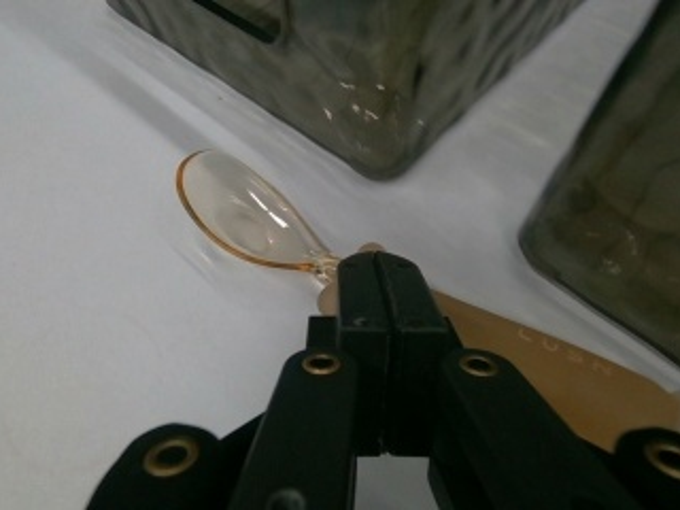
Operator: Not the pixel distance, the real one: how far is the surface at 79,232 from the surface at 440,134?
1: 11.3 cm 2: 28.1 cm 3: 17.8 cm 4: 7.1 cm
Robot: 1
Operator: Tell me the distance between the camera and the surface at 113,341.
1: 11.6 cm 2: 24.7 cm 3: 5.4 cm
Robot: 1
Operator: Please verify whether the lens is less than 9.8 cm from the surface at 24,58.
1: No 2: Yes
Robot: 1
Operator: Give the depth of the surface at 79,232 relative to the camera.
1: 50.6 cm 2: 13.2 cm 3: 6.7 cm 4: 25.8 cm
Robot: 2
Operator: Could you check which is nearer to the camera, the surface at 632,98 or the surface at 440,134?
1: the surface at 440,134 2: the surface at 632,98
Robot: 2
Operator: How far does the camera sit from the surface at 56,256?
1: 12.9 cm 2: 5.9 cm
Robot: 1
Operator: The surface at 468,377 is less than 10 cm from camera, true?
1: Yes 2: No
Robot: 1
